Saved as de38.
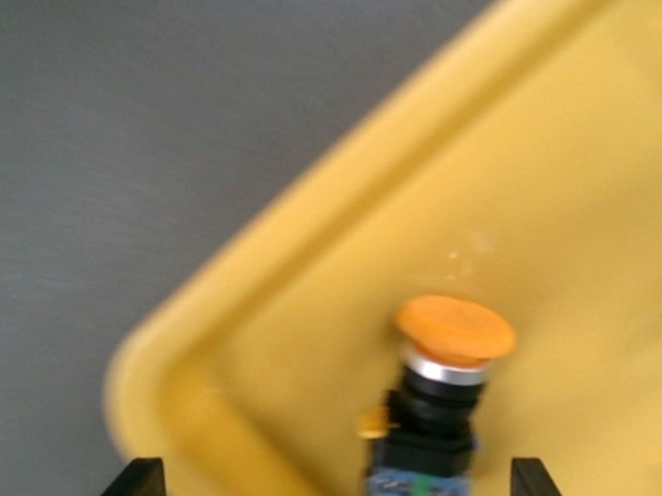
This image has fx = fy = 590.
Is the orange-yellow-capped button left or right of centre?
right

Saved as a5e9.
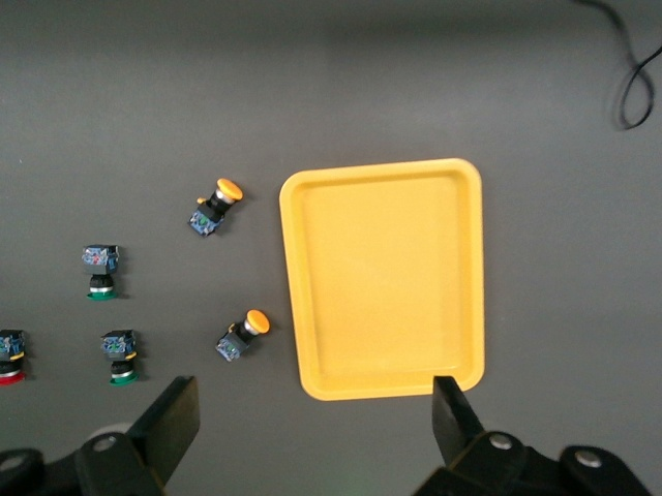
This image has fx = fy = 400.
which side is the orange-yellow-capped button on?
left

